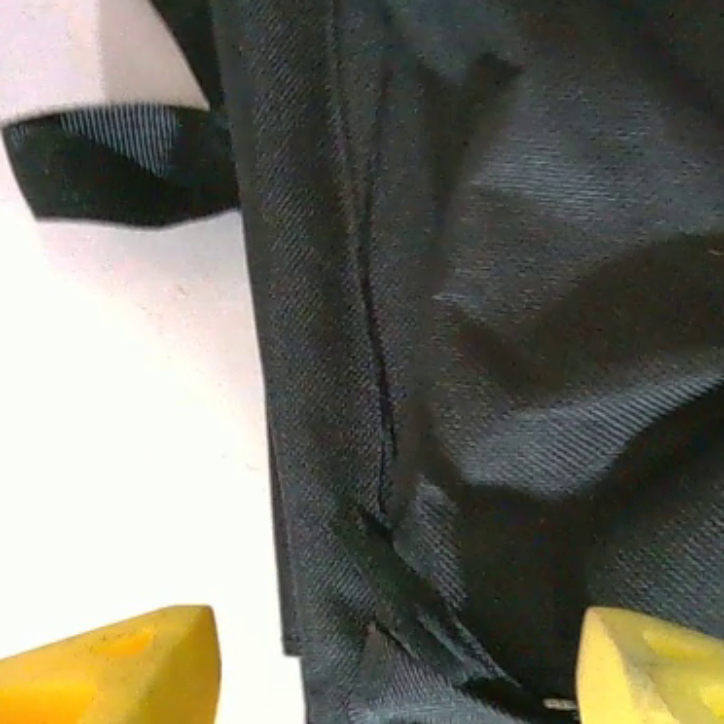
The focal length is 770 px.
Answer false or true: in the wrist camera view, the gripper is to the left of the black strap at (117, 164).

false

If you counted objects on each side of the photo's vertical midline, which side's count, right or left, would include the black strap at (117, 164)?

left

Would someone who claims the bag at (629, 195) lies right of the image centre be mistaken?

no

